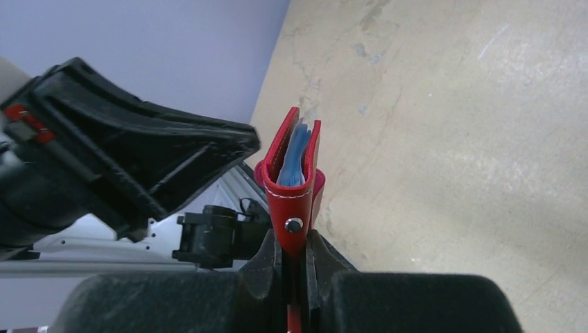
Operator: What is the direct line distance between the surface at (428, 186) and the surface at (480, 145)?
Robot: 2.4 in
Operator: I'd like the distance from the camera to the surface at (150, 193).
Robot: 7.3 in
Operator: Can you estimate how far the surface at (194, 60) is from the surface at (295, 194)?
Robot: 23.4 in
